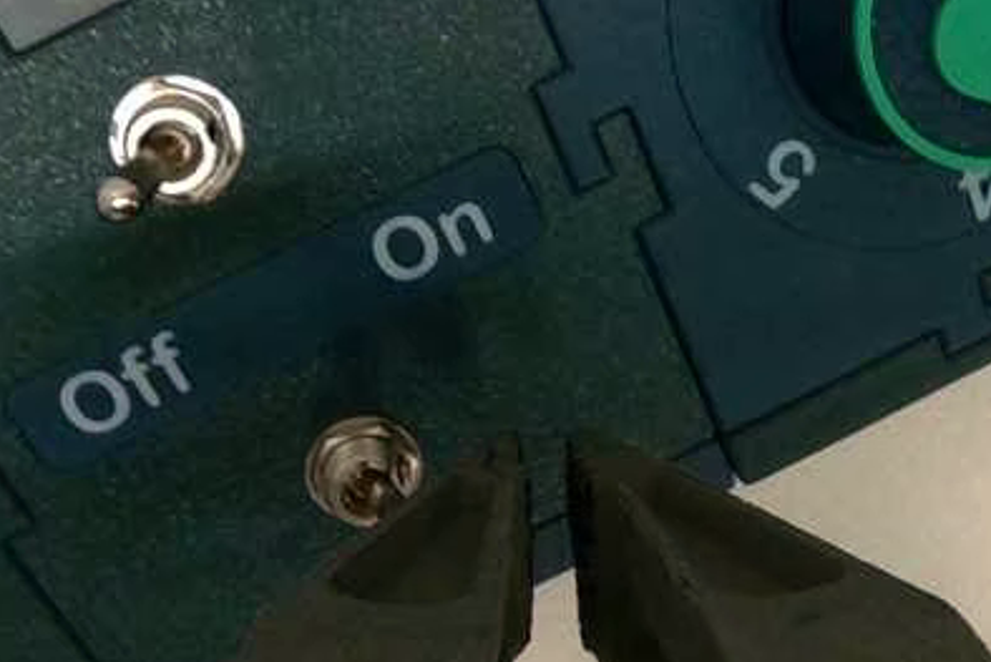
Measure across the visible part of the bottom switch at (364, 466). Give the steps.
Actual size ≈ 1.6 cm
Edge pixels: (322, 509), (404, 427)
Size in pixels = √((404 - 322)² + (509 - 427)²) = 116 px
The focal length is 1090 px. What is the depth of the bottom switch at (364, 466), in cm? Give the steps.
Depth = focal length · actual size / size in pixels = 1090 · 1.6 / 116 = 15.0 cm
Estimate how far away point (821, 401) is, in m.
0.166
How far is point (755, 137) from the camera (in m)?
0.151
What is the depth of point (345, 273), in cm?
14.7
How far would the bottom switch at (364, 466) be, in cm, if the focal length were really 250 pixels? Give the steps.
Depth = focal length · actual size / size in pixels = 250 · 1.6 / 116 = 3.4 cm
